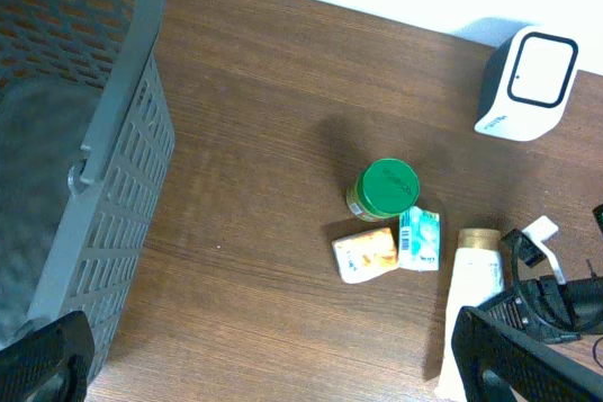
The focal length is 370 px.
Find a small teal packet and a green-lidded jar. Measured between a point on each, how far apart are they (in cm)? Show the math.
Small teal packet: at (417, 255), depth ≈ 45.4 cm
Green-lidded jar: at (383, 194), depth ≈ 42.0 cm
Difference in the image plane ≈ 9.2 cm
Depth difference = 45.4 - 42.0 = 3.4 cm
Total distance = √(difference in the image plane² + depth difference²) = √(9.2² + 3.4²) = 9.8 cm
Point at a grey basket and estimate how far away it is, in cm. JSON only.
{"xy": [45, 133], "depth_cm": 48.4}
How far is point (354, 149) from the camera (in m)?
0.52
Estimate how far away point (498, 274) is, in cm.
46.1
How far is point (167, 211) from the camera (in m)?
0.49
